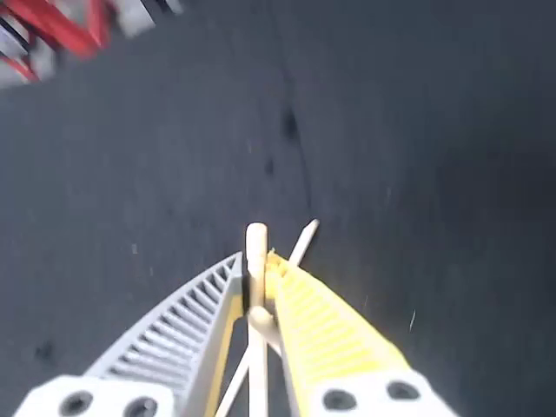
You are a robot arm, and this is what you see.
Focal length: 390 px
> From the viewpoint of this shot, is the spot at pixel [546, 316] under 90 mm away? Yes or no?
No.
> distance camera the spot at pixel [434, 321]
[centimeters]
Roughly 25.1 cm.
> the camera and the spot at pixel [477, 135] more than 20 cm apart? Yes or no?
Yes.
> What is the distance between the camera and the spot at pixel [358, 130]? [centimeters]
Roughly 29.7 cm.
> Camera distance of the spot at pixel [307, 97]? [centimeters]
Roughly 31.9 cm.
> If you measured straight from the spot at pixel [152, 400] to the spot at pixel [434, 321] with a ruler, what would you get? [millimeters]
Roughly 224 mm.
